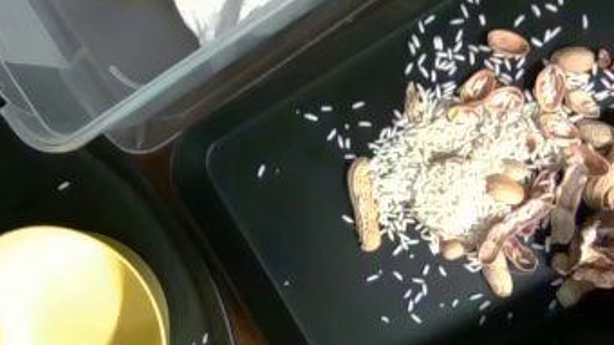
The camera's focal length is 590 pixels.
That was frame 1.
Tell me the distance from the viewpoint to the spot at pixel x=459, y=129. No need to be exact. It's about 309 mm away.
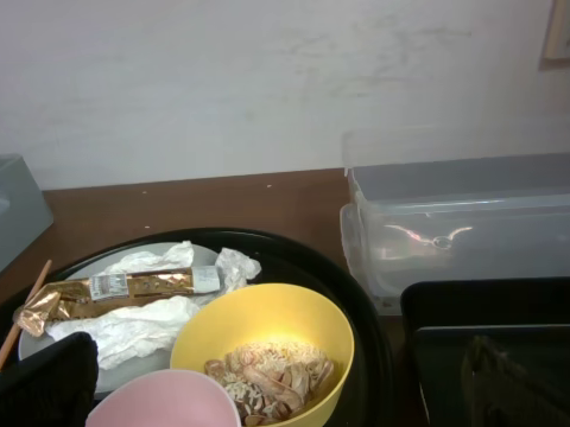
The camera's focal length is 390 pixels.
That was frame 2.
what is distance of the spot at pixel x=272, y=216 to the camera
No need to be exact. It's 509 mm away.
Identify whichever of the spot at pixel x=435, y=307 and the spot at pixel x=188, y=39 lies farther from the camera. It's the spot at pixel x=188, y=39.
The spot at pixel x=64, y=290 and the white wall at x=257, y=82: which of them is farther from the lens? That would be the white wall at x=257, y=82.
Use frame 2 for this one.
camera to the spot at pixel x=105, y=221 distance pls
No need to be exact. Looks like 540 mm.
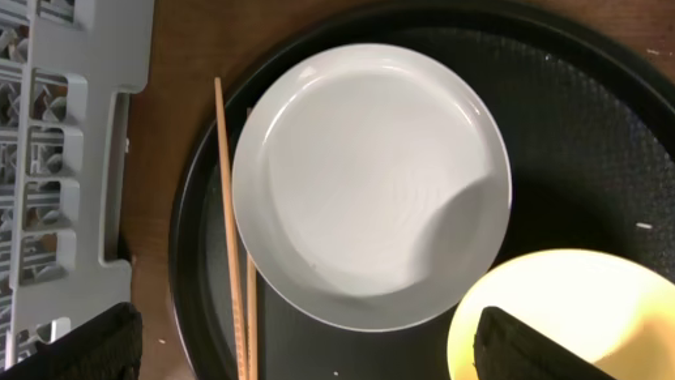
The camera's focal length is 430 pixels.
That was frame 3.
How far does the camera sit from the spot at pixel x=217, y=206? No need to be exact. Looks like 339 mm.
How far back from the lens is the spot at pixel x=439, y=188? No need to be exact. Maybe 278 mm.
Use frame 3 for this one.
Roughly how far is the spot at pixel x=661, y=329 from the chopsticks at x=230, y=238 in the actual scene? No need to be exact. Somewhere around 266 mm.
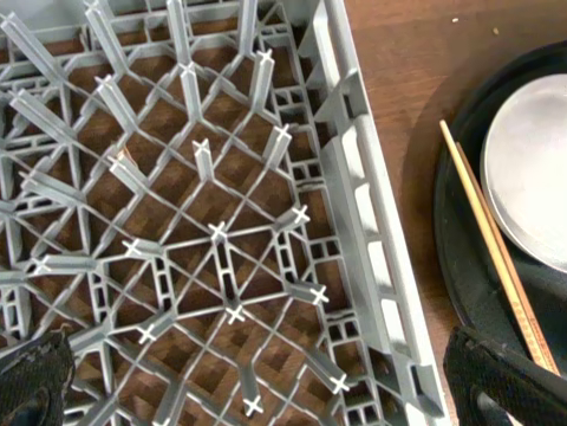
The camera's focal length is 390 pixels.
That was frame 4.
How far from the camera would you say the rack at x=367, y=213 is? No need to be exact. Maybe 278 mm.
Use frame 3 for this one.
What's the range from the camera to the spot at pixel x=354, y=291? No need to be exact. Maybe 302 mm.
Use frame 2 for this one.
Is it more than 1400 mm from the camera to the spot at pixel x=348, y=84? no
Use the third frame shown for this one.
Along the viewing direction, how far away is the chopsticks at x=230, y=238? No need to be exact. That's 319 mm.
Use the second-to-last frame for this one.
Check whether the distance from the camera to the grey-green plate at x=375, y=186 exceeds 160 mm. yes
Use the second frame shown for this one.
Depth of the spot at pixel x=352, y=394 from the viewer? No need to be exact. Somewhere near 266 mm.
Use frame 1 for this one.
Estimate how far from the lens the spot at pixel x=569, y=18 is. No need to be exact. Approximately 307 mm.
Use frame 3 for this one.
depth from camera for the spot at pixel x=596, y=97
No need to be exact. Its depth is about 249 mm.
